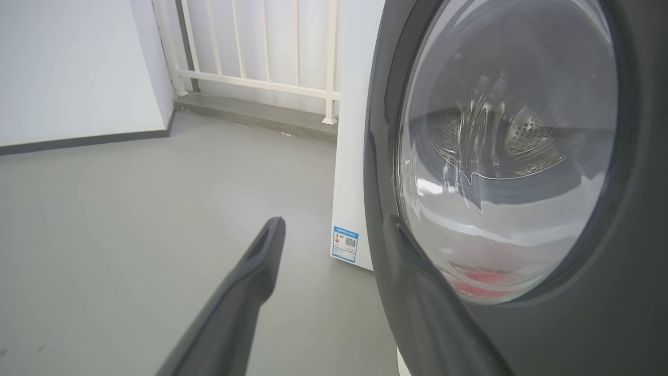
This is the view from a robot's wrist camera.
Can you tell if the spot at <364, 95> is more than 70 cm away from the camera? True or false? false
